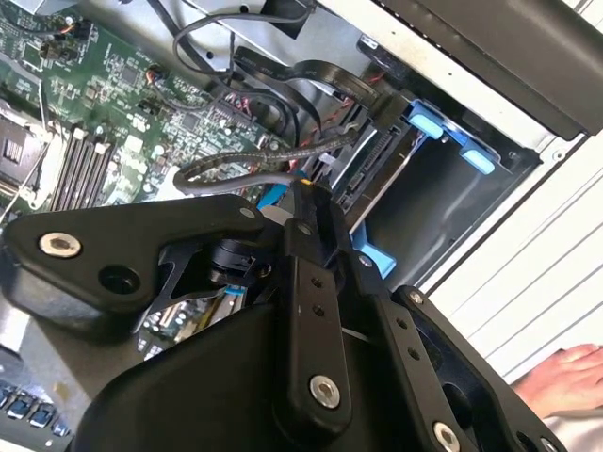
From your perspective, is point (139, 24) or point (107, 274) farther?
point (139, 24)

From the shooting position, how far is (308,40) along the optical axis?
213 millimetres

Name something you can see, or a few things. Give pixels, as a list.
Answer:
- black braided wire (250, 157)

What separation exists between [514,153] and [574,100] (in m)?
0.031

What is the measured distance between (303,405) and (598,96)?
0.553 ft

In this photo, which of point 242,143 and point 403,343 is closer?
point 403,343

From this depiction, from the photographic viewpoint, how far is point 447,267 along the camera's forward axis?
197 mm

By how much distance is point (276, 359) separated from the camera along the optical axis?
74mm

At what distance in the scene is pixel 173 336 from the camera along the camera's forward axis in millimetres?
425

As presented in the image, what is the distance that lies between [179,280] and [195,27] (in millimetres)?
169

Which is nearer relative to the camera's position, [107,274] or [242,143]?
[107,274]

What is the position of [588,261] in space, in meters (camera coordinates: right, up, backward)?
(0.282, -0.036, -0.362)

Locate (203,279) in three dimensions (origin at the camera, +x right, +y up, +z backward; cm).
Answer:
(-2.8, -1.6, -10.6)

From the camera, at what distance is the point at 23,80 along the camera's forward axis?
314 mm

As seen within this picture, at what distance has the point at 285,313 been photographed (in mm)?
82

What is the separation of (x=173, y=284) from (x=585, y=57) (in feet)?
0.564

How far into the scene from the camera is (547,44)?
0.466 ft

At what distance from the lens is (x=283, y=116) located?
0.310 metres
